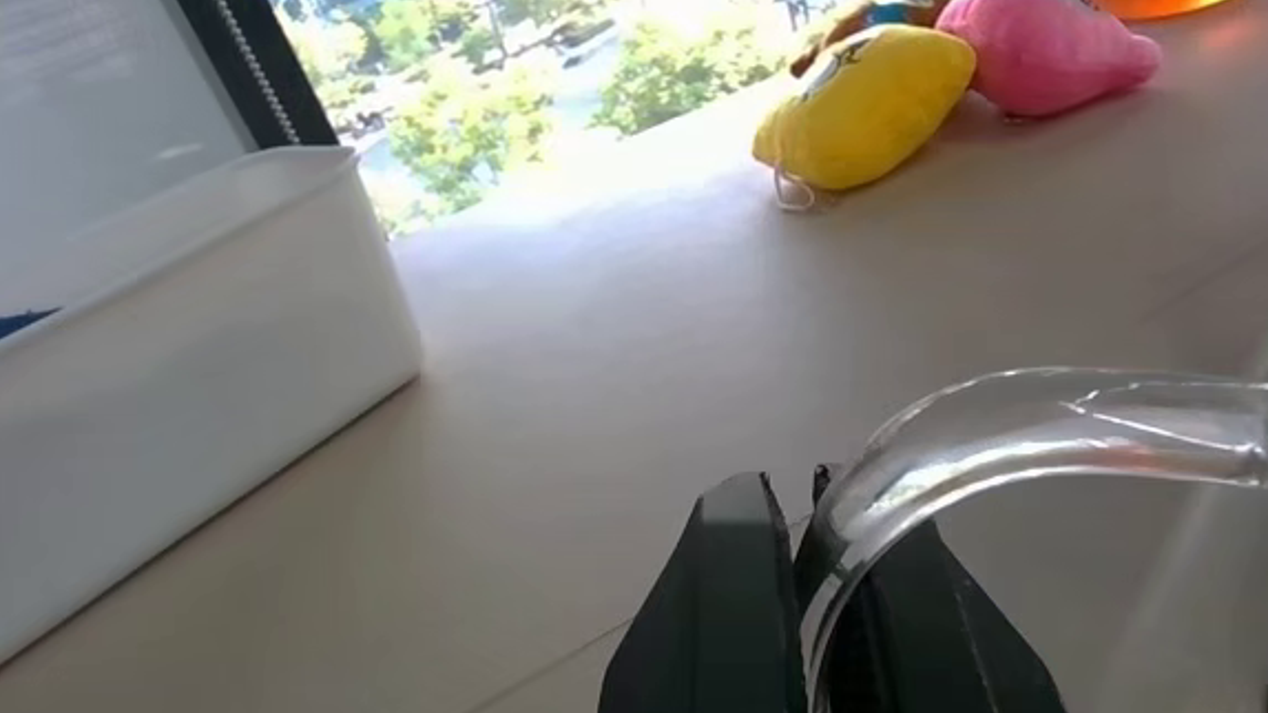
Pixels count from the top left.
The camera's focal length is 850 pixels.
With the gripper camera view in mind, would the yellow soft toy at (877, 91) be narrower than 40mm?
No.
Identify the direction, left or right, in which the pink soft toy at (1054, 54) must move to be horizontally centred in the picture.
left
How should the pink soft toy at (1054, 54) be displaced, using the camera's left/right, up/down and forward/back directions, so that it sits where the yellow soft toy at (877, 91) is? In millimeters, please. Positive means right and up and forward.
-77, -18, -2
